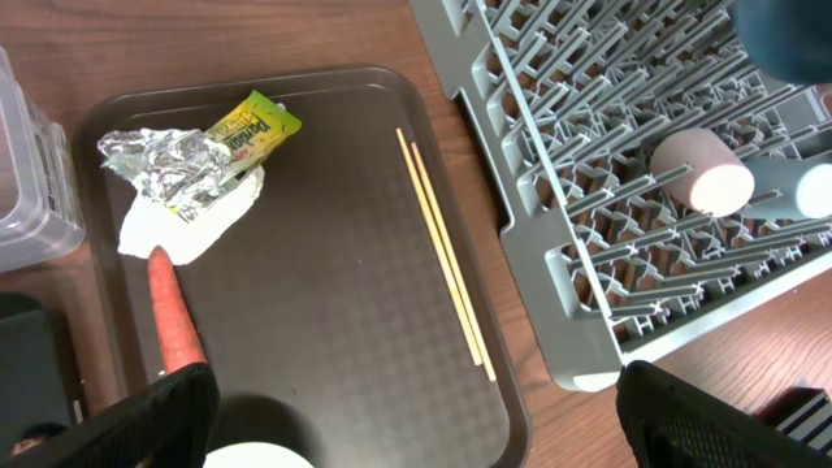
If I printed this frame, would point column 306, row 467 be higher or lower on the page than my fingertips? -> In the frame, point column 306, row 467 appears lower than the fingertips.
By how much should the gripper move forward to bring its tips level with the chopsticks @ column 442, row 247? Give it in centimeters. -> Still 29.1 cm.
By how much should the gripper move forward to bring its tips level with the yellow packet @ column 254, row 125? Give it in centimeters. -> Still 29.6 cm.
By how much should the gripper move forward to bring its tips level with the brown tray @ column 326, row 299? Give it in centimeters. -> Still 23.4 cm.
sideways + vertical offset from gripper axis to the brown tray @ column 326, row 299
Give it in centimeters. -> It's 8.0 cm left and 14.1 cm down in the gripper's frame.
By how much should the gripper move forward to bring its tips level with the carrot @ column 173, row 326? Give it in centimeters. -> Still 17.6 cm.
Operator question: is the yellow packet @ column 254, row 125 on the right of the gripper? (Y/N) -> N
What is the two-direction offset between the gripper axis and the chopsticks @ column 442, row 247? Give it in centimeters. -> To center the chopsticks @ column 442, row 247 on the tool axis, the gripper moves 2.2 cm right and 12.0 cm down.
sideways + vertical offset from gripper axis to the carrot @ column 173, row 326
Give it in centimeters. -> In gripper coordinates, pointing the fingers straight at the carrot @ column 173, row 326 calls for a shift of 18.1 cm left and 12.5 cm down.
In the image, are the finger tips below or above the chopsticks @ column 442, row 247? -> In the image, the finger tips are below the chopsticks @ column 442, row 247.
